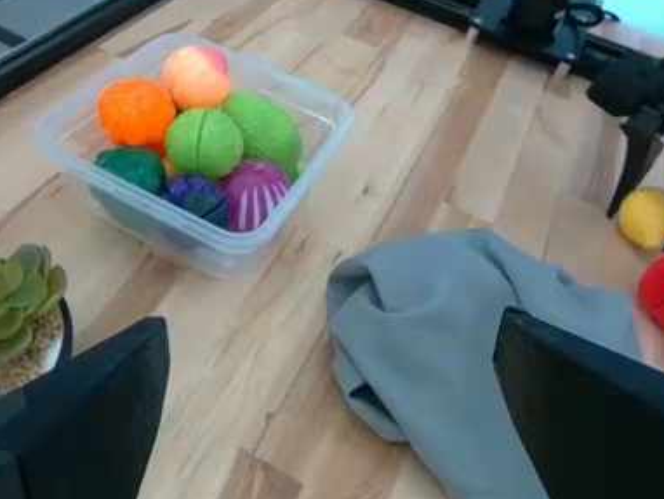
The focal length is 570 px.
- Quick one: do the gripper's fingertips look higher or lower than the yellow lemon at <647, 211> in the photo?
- Lower.
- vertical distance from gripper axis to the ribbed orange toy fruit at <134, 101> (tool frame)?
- 0.015 m up.
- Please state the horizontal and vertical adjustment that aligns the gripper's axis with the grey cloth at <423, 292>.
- 0.076 m right, 0.088 m down.
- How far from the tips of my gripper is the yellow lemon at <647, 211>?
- 0.445 m.
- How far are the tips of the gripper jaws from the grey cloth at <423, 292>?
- 0.239 m.
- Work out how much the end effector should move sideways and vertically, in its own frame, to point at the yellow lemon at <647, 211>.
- 0.286 m right, 0.075 m down.
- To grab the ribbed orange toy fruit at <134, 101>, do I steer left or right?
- Left.
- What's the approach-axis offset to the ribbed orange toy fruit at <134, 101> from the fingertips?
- 0.285 m.
